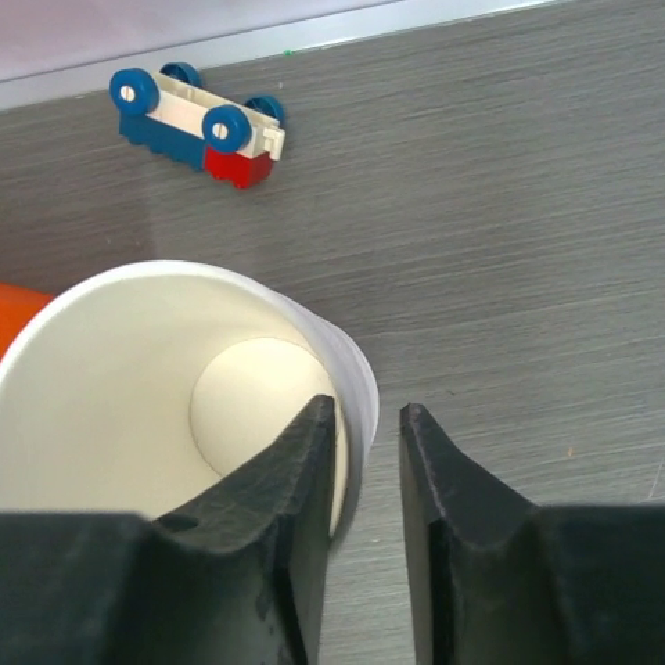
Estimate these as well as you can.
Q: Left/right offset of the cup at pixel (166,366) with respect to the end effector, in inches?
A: left 2.5 in
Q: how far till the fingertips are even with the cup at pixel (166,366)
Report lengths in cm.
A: 3.4 cm
